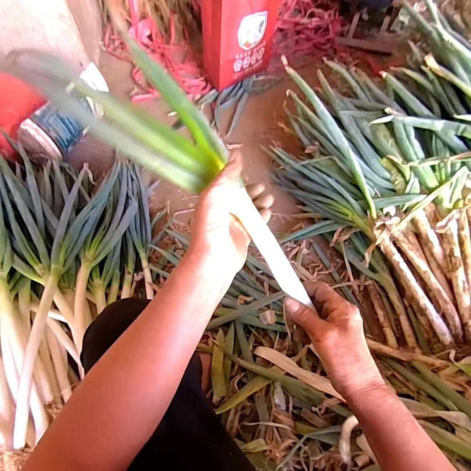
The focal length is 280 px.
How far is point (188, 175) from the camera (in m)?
0.300
